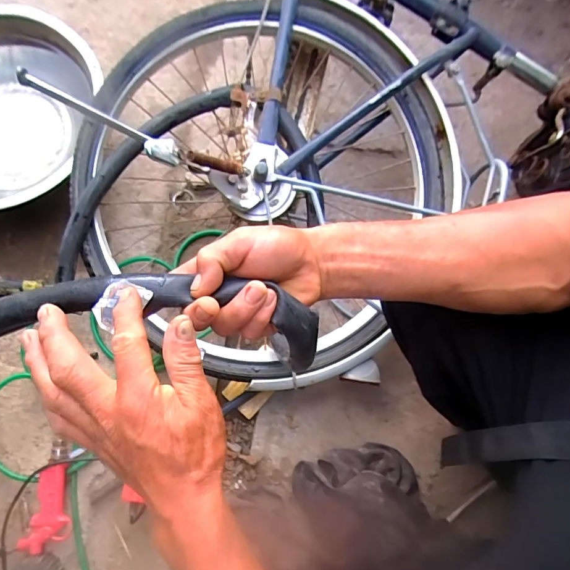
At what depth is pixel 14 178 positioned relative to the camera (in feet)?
2.215

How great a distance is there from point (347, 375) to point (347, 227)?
31.6cm

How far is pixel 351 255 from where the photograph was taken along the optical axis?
345 millimetres

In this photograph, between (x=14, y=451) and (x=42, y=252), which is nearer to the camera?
(x=14, y=451)

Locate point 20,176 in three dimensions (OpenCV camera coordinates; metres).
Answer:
(-0.465, -0.187, 0.677)

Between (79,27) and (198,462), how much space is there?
948 millimetres

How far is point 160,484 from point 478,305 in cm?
29.9

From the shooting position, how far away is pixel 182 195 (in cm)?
74.7

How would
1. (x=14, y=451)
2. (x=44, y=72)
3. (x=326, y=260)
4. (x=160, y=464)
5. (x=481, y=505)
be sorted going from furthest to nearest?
(x=44, y=72) > (x=481, y=505) > (x=14, y=451) > (x=326, y=260) > (x=160, y=464)

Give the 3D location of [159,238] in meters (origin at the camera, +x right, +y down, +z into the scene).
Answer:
(-0.227, -0.081, 0.708)

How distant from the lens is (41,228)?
2.209 ft

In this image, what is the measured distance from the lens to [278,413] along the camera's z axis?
2.062 feet

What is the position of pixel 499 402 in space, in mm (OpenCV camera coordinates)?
(205, 116, 403)

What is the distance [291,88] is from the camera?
713 mm

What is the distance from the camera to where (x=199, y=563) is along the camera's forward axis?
0.722 ft

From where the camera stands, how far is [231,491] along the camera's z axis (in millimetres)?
592

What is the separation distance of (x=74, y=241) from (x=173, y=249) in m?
0.190

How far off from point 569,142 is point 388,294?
47.7cm

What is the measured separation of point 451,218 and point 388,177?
0.483 m

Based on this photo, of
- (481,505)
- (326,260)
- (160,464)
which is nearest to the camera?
(160,464)

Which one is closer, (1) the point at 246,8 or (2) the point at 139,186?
(1) the point at 246,8

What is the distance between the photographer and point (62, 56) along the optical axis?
2.337 ft

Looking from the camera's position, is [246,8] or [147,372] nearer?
[147,372]
